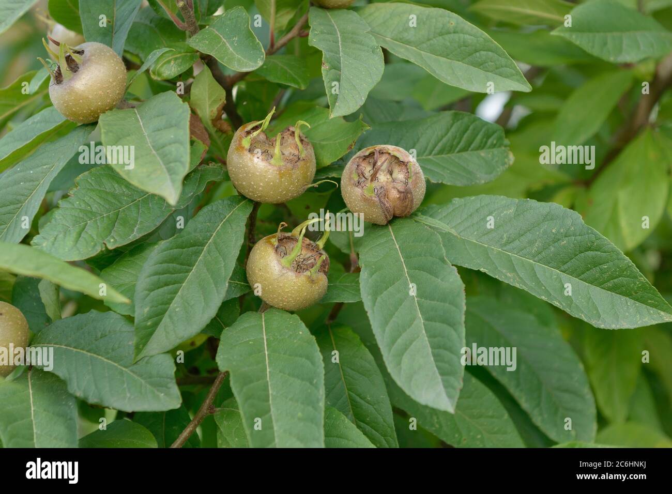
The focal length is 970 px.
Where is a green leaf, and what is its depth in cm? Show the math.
Location: (414, 310)
Edges: (392, 222), (441, 409)
Size in pixels = √((441 − 392)² + (409 − 222)²) = 193 px
True size ≈ 8.3 cm
Distance = focal length × true size ÷ size in pixels = 970 × 8.3 ÷ 193 = 41.7 cm
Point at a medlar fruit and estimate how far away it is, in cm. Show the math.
Location: (270, 162)
Edges: (227, 154), (315, 171)
Size in pixels = √((315 − 227)² + (171 − 154)²) = 90 px
True size ≈ 4.1 cm
Distance = focal length × true size ÷ size in pixels = 970 × 4.1 ÷ 90 = 44.2 cm
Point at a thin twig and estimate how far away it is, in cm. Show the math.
Location: (201, 412)
Edges: (178, 447), (227, 371)
Size in pixels = √((227 − 178)² + (447 − 371)²) = 90 px
True size ≈ 4.2 cm
Distance = focal length × true size ÷ size in pixels = 970 × 4.2 ÷ 90 = 45.3 cm
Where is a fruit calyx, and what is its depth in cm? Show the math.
Location: (385, 181)
Edges: (367, 153), (409, 214)
Size in pixels = √((409 − 367)² + (214 − 153)²) = 74 px
True size ≈ 3.4 cm
Distance = focal length × true size ÷ size in pixels = 970 × 3.4 ÷ 74 = 44.6 cm
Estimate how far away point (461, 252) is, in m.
0.450
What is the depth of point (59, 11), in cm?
52.5
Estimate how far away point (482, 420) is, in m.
0.523
